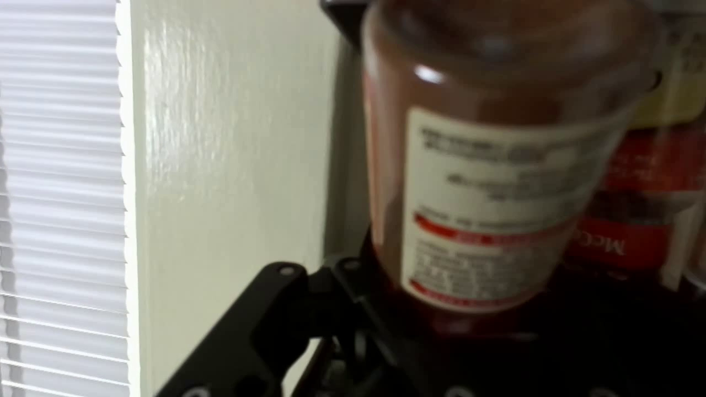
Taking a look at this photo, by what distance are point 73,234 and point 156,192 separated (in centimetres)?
18.4

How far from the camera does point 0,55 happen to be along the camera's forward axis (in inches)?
11.64

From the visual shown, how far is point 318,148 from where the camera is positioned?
0.534 feet

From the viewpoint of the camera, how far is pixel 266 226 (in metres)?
0.17

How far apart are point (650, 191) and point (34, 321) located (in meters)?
0.42

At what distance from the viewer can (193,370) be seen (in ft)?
0.27

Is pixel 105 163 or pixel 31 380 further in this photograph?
pixel 31 380

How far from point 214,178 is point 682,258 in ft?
0.55

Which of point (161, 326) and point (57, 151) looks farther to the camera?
point (57, 151)

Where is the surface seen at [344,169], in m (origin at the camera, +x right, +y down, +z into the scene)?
(-0.005, -0.013, 0.171)

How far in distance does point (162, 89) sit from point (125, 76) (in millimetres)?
143

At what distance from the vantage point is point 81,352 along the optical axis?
0.33m

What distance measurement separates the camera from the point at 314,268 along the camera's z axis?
17.4 centimetres

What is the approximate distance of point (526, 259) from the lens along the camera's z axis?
0.09 meters

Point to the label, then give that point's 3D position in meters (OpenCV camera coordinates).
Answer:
(485, 220), at (0.027, 0.004, 0.086)

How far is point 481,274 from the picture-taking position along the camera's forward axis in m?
0.10

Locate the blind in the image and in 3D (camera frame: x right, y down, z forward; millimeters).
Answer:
(61, 193), at (-222, -5, 306)

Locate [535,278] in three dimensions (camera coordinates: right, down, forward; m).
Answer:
(0.044, 0.019, 0.100)

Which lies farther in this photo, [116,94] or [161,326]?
[116,94]
